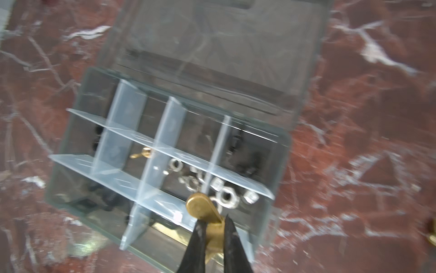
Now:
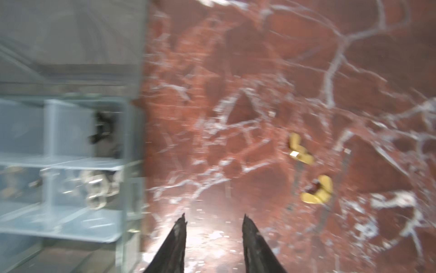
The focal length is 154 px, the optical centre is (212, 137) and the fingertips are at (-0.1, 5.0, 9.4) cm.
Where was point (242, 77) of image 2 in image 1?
[390, 140]
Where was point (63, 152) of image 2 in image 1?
[218, 163]
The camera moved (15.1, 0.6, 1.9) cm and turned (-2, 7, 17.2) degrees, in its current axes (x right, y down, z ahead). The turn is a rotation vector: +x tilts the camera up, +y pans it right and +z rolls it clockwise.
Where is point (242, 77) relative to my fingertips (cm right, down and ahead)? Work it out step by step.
Match in image 1: (390, 140)
Lens distortion: small
Corrected for the turn = (390, 140) rotated by (2, -7, -17.2) degrees = (346, 90)
Parallax in x = 346 - 242 = 104 px
Pixels from centre = 346 - 212 = 134 px
Depth = (focal length · move right - pixels from centre · move ahead) / parallax = (154 · 15.1 - 134 · 1.9) / 104 = (2325.4 - 254.6) / 104 = 2070.8 / 104 = 19.9 cm
Right of the camera ≈ 3.9 cm
Down from the camera ≈ -7.3 cm
From the fingertips = (right, down, depth) - fingertips = (3.9, -7.3, 19.9) - (-0.1, 5.0, 9.4) = (4.0, -12.3, 10.5) cm
Would the fingertips close on that exact spot? no
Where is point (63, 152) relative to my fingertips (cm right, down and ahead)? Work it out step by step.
Match in image 1: (218, 163)
Lens distortion: small
Corrected for the turn = (218, 163) rotated by (2, -7, -17.2) degrees = (206, 157)
Parallax in x = 206 - 63 = 143 px
Pixels from centre = 206 - 212 = -6 px
Depth = (focal length · move right - pixels from centre · move ahead) / parallax = (154 · 15.1 - (-6) · 1.9) / 143 = (2325.4 - (-11.4)) / 143 = 2336.8 / 143 = 16.3 cm
Right of the camera = (x - centre x) · depth / focal length = (63 - 212) · 16.3 / 154 = -15.8 cm
Down from the camera = (y - centre y) · depth / focal length = (152 - 137) · 16.3 / 154 = 1.6 cm
From the fingertips = (right, down, depth) - fingertips = (-15.8, 1.6, 16.3) - (-0.1, 5.0, 9.4) = (-15.7, -3.4, 6.9) cm
Would the fingertips close on that exact spot? no
